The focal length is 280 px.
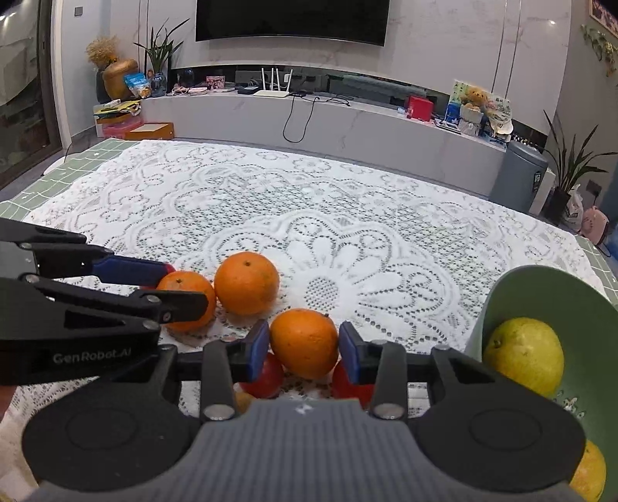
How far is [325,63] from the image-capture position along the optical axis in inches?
58.37

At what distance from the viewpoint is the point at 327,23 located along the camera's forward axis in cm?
124.7

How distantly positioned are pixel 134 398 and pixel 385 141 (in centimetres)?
164.1

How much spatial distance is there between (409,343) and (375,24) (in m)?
1.720

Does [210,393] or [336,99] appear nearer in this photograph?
[210,393]

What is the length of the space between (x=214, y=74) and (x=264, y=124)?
2.305 feet

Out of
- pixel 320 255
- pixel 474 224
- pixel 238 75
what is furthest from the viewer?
pixel 238 75

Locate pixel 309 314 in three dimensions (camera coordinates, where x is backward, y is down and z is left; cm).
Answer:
(-16.9, 3.2, -0.3)

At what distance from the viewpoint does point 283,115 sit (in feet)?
4.985

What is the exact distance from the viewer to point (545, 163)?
1.023 m

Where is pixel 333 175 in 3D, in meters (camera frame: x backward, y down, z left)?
(-0.416, -0.125, -0.044)

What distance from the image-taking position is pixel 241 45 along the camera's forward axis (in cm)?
149.4

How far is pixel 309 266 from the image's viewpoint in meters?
0.258

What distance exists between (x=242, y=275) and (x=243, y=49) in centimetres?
195.7

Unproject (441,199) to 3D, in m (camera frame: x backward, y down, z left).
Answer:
(-0.394, -0.090, -0.205)

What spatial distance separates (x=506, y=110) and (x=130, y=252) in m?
1.962

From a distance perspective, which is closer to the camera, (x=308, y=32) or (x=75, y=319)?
(x=75, y=319)

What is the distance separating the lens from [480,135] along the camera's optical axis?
1.396 metres

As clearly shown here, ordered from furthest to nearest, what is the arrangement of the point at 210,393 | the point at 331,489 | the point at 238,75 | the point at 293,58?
1. the point at 238,75
2. the point at 293,58
3. the point at 210,393
4. the point at 331,489

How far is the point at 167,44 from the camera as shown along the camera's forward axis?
1522mm

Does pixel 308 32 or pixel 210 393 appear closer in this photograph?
pixel 210 393

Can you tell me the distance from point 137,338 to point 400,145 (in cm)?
162.2

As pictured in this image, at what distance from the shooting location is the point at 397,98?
154.0cm
